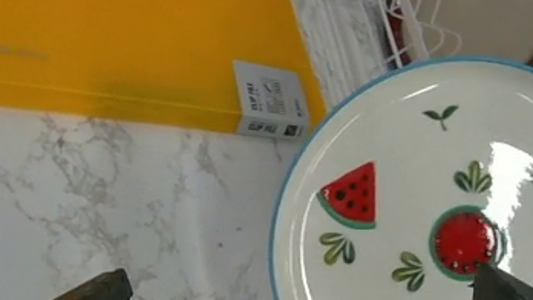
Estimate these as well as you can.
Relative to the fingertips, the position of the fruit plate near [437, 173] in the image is higher.
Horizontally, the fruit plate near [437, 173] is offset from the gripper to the right.
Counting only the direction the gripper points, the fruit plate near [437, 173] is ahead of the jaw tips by 140 mm.
